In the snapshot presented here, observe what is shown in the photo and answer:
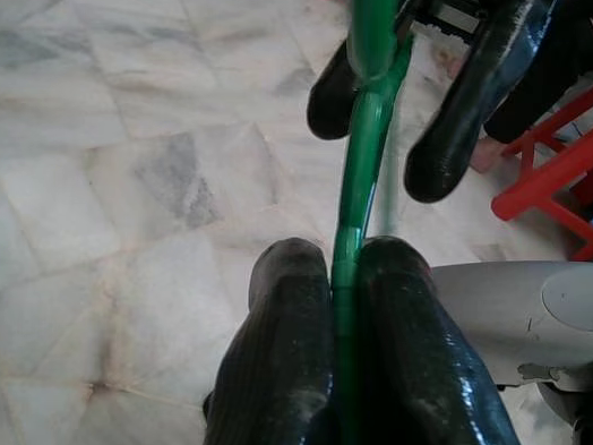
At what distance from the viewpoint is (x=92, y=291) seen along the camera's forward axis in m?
0.825

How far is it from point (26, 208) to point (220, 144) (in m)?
0.432

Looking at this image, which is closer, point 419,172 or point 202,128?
point 419,172

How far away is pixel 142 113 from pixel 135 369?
22.77 inches

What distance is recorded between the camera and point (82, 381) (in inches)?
29.28

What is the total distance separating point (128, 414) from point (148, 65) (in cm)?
81.7

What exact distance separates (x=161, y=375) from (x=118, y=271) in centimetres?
21.1

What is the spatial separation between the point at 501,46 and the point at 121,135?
99.3cm

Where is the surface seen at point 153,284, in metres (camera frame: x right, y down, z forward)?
(-0.270, 0.118, 0.868)

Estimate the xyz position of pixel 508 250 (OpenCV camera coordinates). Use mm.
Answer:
(613, 82, 1312)

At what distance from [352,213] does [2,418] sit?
79.9 centimetres

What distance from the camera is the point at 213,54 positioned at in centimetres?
125.3

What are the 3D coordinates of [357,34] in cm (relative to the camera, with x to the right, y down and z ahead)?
(1.0, -3.2, 7.9)

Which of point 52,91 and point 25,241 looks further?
point 52,91

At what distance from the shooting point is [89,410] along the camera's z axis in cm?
72.6

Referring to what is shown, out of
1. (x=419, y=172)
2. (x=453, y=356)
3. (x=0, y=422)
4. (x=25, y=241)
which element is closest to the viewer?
(x=453, y=356)

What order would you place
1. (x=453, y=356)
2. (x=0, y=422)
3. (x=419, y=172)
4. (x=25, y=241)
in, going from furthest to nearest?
(x=25, y=241)
(x=0, y=422)
(x=419, y=172)
(x=453, y=356)

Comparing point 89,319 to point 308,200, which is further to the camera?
point 308,200

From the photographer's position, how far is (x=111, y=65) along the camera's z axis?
110.3 cm

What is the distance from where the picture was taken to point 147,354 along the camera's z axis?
2.625 ft

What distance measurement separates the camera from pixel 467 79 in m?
0.129

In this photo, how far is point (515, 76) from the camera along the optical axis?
13.3 centimetres

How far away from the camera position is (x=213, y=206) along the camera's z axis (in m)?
1.002
